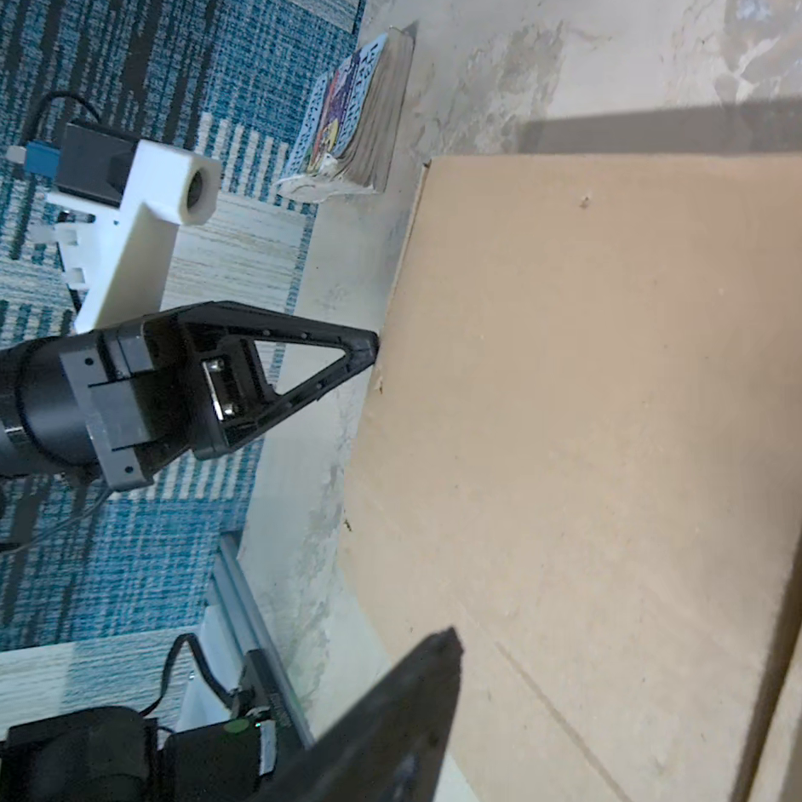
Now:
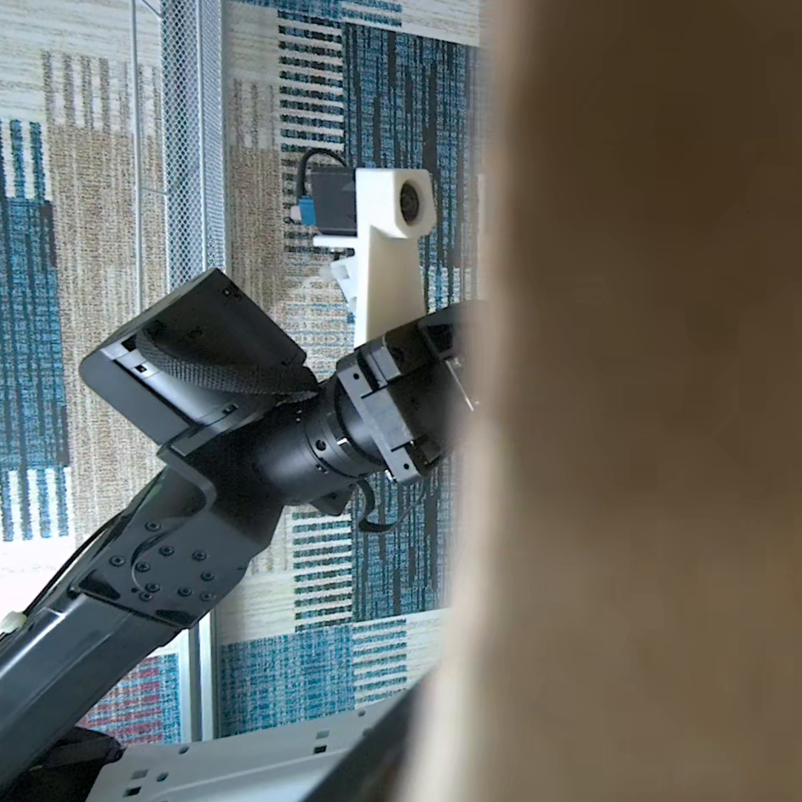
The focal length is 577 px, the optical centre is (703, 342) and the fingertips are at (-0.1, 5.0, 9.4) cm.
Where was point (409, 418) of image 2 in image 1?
[149, 418]
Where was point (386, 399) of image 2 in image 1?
[124, 393]
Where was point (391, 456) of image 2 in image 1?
[109, 456]
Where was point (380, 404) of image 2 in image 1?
[115, 397]
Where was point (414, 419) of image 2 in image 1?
[153, 419]
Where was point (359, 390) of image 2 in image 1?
[89, 377]
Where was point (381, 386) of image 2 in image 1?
[122, 377]
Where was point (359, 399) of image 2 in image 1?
[84, 387]
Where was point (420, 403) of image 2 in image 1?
[161, 402]
